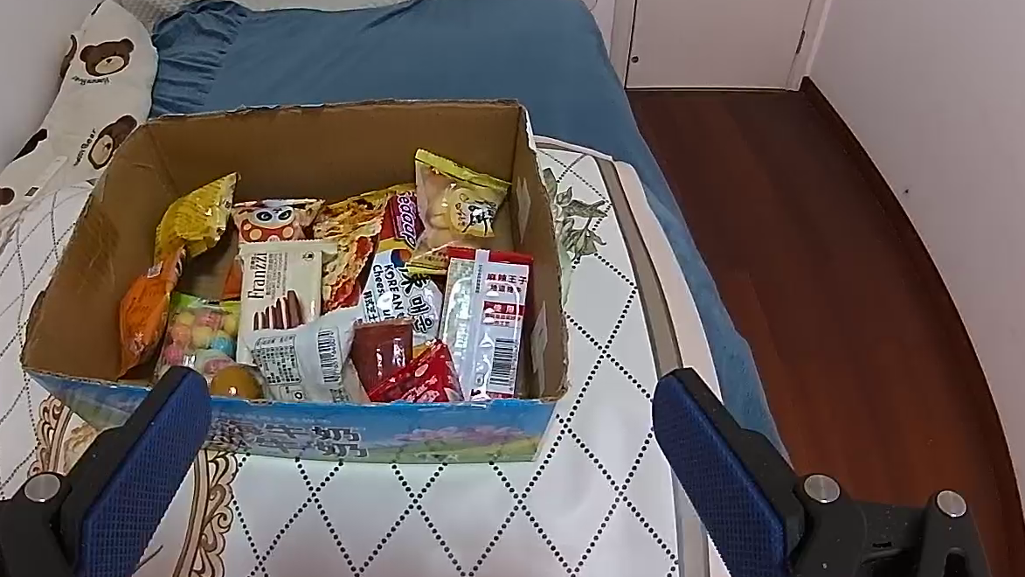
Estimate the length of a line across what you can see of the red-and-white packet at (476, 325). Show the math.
True size ≈ 5.4 cm
Endpoints: (441, 322), (522, 330)
Size in the image = √((522 - 441)² + (330 - 322)²) = 81 px
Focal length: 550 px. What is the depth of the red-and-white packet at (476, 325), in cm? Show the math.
Depth = focal length · true size / size in the image = 550 · 5.4 / 81 = 36.7 cm
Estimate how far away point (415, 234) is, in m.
0.411
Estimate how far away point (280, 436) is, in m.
0.293
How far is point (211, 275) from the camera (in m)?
0.429
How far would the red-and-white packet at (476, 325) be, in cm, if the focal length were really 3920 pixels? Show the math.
Depth = focal length · true size / size in the image = 3920 · 5.4 / 81 = 261.3 cm
